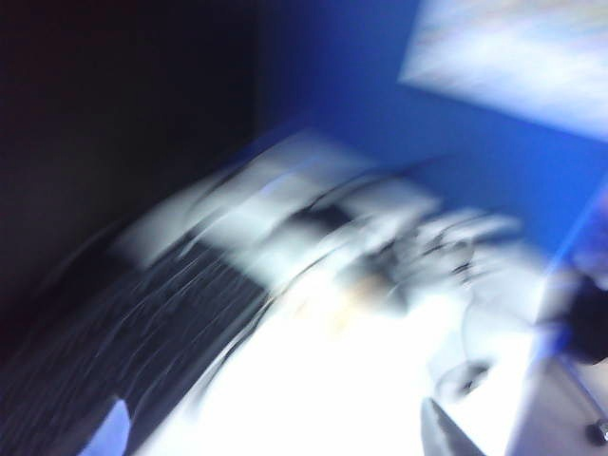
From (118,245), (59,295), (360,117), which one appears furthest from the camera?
(360,117)

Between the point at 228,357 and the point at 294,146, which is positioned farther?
the point at 294,146

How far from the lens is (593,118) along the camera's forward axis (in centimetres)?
56.6

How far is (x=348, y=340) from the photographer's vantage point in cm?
52.1

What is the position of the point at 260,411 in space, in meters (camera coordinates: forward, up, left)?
(0.454, -0.192, 0.054)

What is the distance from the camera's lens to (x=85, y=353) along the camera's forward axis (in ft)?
1.460

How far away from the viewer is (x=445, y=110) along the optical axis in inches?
26.43

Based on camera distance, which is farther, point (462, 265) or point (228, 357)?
point (462, 265)

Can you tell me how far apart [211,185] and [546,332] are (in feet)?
1.791

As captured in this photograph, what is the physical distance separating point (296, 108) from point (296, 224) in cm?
28.0

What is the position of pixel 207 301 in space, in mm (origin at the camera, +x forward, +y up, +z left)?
(510, -86, 124)

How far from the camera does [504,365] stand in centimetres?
57.8

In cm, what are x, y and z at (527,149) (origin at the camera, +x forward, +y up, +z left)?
(63.3, 11.6, -31.5)

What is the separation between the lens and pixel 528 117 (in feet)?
1.996

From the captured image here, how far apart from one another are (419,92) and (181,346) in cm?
50.6

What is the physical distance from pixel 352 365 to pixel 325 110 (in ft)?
1.585

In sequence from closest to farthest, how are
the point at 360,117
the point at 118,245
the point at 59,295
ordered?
the point at 59,295 < the point at 118,245 < the point at 360,117

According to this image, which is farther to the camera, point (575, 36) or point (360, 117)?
point (360, 117)

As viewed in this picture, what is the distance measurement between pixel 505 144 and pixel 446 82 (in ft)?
0.423

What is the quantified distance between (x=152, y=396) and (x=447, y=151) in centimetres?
55.3

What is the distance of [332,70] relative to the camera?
0.742 m

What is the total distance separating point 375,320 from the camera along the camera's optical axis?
1.784 ft

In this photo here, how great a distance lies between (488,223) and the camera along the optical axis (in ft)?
2.399
